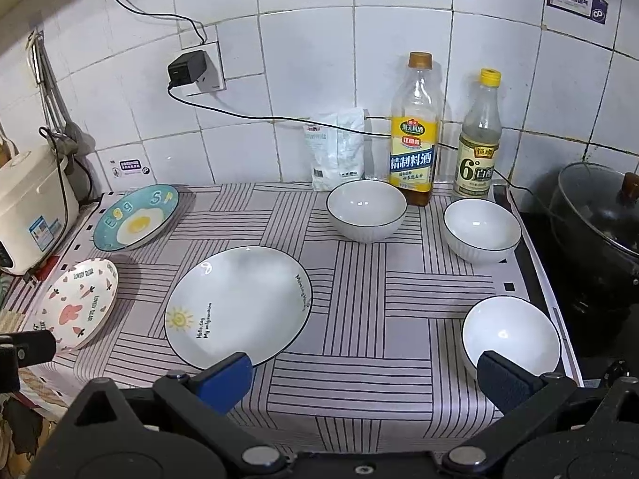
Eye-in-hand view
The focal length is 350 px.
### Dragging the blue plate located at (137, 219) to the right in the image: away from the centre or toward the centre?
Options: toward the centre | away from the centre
toward the centre

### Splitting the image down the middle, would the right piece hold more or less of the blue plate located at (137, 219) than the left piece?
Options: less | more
less

